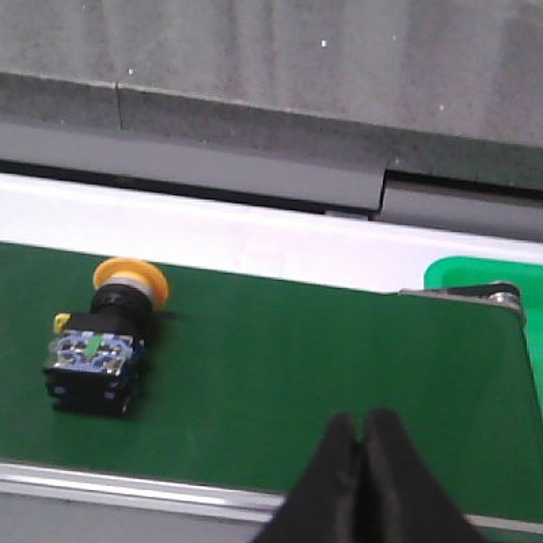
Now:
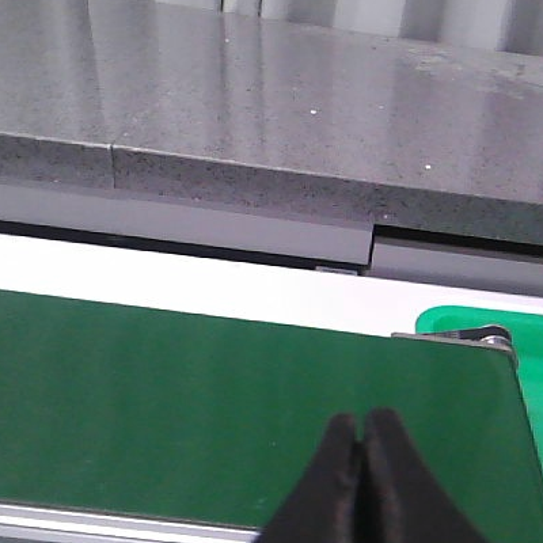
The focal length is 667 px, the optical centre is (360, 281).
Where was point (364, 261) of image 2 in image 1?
[375, 206]
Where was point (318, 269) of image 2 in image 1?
[328, 214]
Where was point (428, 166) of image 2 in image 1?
[442, 106]
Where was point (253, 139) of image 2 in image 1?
[261, 75]
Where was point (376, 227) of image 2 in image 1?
[387, 172]
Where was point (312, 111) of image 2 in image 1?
[323, 43]
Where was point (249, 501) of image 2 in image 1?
[259, 464]
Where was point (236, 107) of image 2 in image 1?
[244, 40]
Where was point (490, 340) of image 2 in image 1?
[499, 297]
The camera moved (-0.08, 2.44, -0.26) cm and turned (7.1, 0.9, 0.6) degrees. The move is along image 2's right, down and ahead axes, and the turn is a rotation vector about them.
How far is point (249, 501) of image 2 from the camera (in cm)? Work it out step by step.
Match in image 1: (259, 464)
Lens distortion: small
Corrected for the turn = (259, 464) rotated by (-7.1, -0.9, -0.6) degrees = (246, 558)
Parallax in y = 558 - 501 = 57 px
Pixels from centre = 558 - 281 = 277 px
Depth = (focal length * move down - pixels from centre * move ahead) / parallax = (667 * 2.44 - 277 * (-0.26)) / 57 = (1627.48 - (-72.02)) / 57 = 1699.5 / 57 = 29.8 cm
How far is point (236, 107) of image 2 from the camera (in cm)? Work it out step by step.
Match in image 1: (244, 40)
Lens distortion: small
Corrected for the turn = (244, 40) rotated by (-7.1, -0.9, -0.6) degrees = (235, 131)
Parallax in y = 131 - 107 = 24 px
Pixels from centre = 131 - 281 = -150 px
Depth = (focal length * move down - pixels from centre * move ahead) / parallax = (667 * 2.44 - (-150) * (-0.26)) / 24 = (1627.48 - 39) / 24 = 1588.48 / 24 = 66.2 cm
